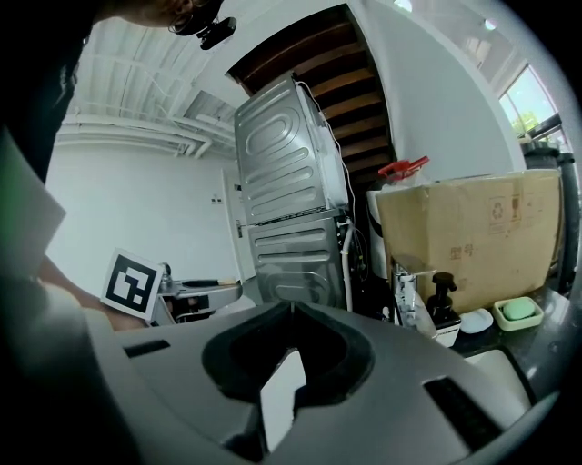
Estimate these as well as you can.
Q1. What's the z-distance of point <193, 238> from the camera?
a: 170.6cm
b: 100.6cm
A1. a

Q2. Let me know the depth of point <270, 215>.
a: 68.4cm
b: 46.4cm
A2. a

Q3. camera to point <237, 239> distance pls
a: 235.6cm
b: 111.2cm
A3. a

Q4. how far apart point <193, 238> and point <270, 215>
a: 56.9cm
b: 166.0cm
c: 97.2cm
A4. b

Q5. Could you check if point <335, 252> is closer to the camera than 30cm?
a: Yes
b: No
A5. b

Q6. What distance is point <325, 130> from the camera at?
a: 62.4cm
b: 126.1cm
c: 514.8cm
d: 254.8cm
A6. a

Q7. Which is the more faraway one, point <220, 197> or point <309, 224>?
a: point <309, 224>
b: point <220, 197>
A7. b

